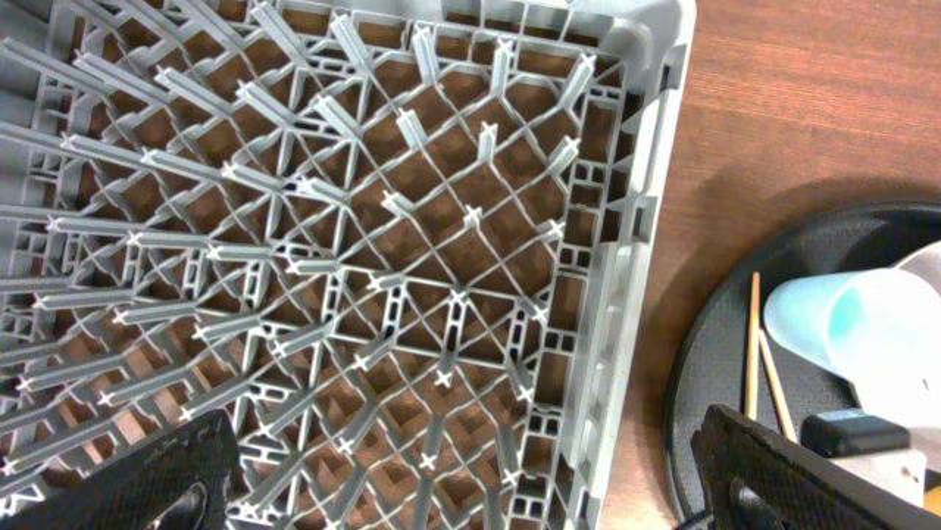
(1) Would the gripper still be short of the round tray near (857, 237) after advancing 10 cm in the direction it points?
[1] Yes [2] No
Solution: 1
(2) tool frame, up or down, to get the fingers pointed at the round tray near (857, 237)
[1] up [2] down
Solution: 2
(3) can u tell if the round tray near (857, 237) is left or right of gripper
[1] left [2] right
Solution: 2
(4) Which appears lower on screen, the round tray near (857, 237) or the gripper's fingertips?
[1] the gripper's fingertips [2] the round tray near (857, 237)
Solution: 1
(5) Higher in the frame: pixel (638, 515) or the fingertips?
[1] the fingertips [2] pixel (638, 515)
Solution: 1
